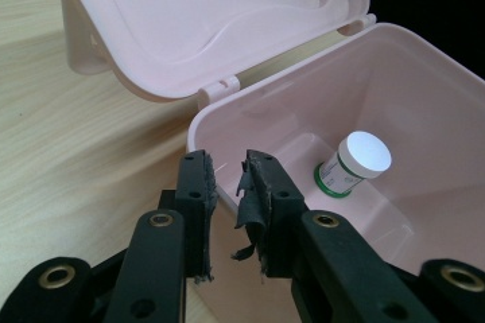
* **the small white bottle width across (cm):** 3.1
* **depth reading for the small white bottle (cm):** 23.1
* **the small white bottle tip-to-tip length (cm):** 6.5
* **closest to lens, the box @ [381, 85] or the white latch @ [224, 88]:** white latch
